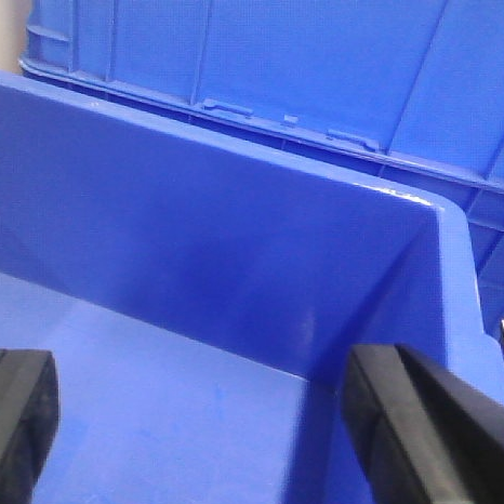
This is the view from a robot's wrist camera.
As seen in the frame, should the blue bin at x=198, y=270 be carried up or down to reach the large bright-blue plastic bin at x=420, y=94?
up
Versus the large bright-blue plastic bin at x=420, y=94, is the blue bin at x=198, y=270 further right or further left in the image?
left
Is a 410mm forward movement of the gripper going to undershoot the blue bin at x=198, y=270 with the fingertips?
nope
